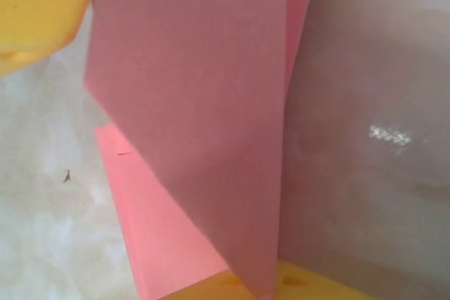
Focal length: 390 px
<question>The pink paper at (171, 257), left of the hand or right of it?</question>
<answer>left</answer>
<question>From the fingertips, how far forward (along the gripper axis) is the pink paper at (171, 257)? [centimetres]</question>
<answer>1.9</answer>
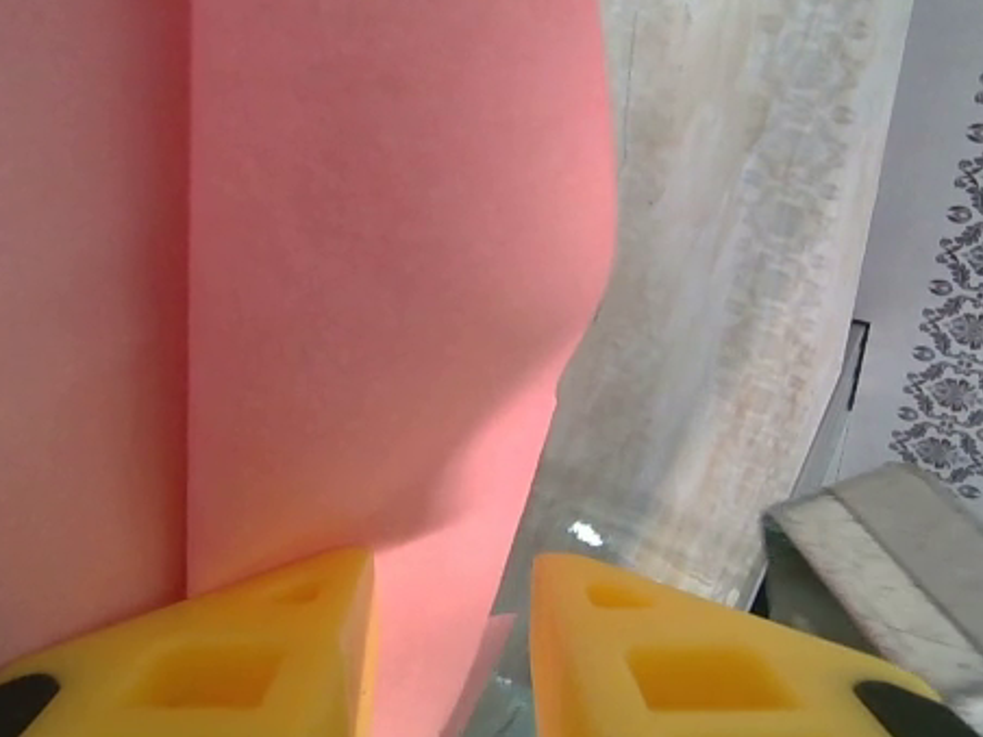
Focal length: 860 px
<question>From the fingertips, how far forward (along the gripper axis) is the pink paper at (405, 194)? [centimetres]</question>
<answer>1.4</answer>
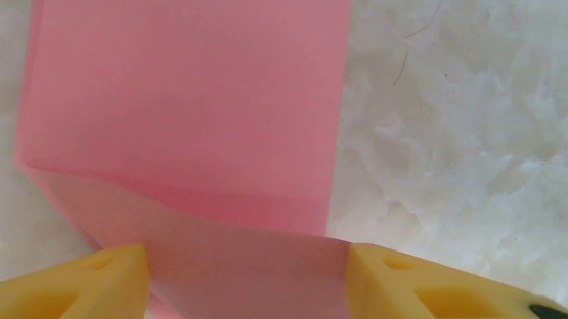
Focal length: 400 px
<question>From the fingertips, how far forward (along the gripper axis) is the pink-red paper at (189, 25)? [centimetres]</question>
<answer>4.9</answer>
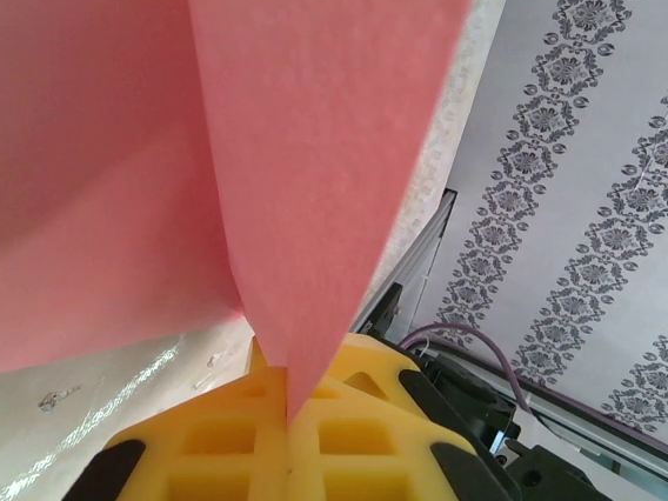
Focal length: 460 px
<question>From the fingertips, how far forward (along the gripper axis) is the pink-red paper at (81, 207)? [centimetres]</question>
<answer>2.9</answer>
